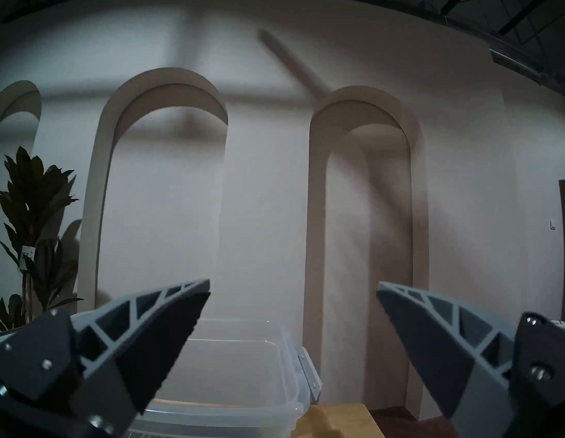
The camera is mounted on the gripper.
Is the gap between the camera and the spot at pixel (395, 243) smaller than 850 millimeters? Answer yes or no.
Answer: No
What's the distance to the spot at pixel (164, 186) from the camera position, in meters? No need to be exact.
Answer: 1.56
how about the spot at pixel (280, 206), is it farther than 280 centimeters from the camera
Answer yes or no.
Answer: No
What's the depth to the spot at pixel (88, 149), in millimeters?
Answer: 1358
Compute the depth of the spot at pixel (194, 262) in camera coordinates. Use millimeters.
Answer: 1532
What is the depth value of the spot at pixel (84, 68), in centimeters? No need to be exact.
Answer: 140
